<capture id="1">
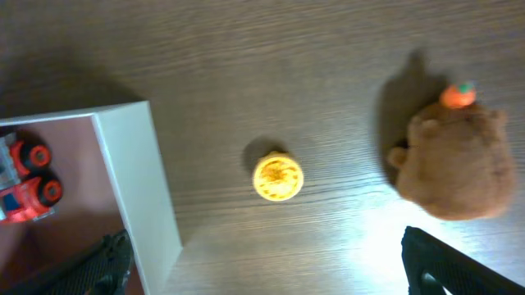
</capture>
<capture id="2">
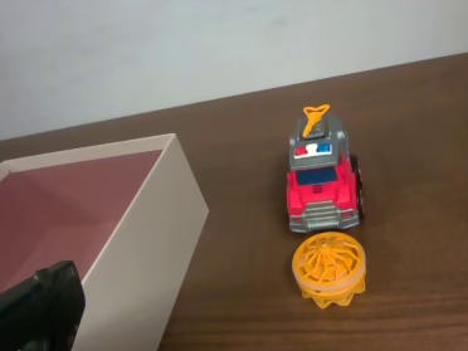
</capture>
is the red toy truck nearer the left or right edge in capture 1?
Left.
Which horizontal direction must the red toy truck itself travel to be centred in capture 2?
Left.
